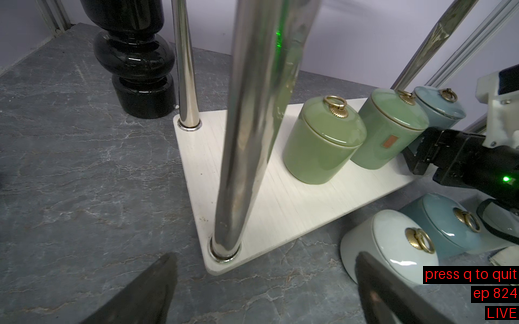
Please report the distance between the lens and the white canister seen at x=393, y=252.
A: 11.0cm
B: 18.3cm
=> B
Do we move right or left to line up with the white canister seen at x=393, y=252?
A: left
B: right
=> B
